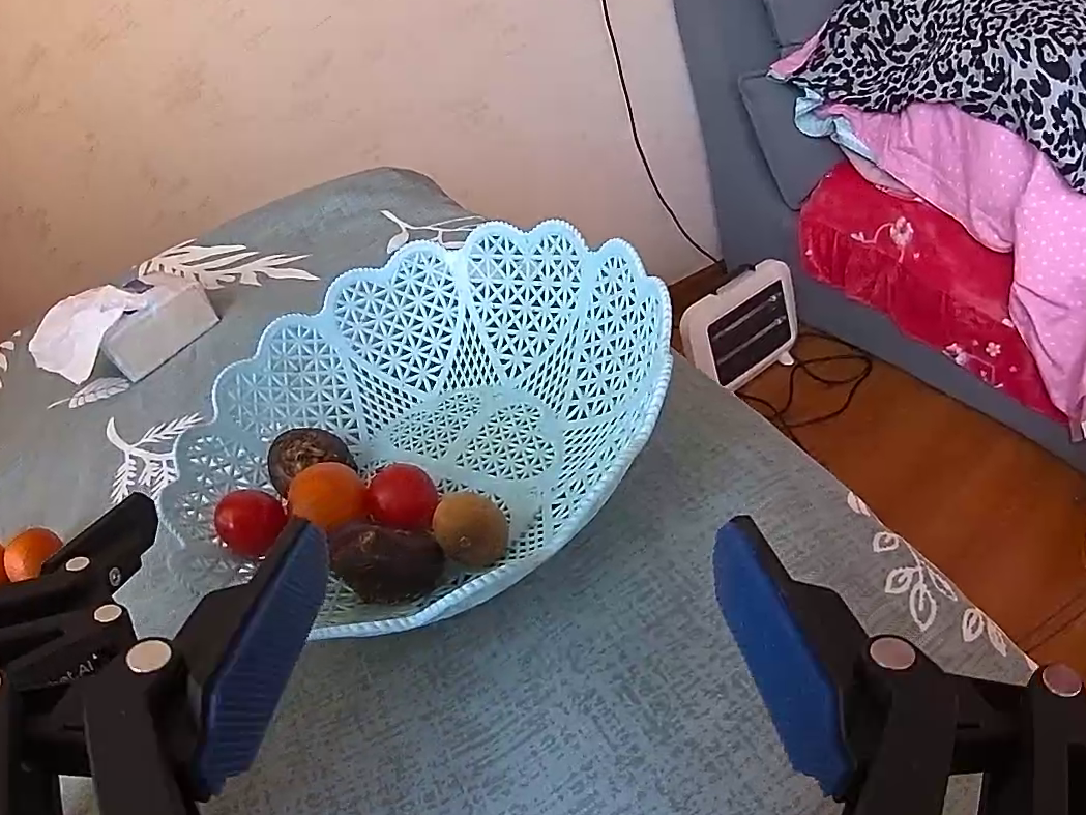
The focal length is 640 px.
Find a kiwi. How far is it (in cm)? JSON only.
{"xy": [472, 527], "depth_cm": 21.0}
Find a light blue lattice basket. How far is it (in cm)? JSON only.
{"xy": [507, 364], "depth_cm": 30.3}
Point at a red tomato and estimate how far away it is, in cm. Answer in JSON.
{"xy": [248, 518], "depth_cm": 21.8}
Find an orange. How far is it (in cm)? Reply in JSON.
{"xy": [328, 495], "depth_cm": 22.8}
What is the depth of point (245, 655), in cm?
7.7
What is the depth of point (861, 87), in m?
1.096
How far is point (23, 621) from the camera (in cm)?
11.1
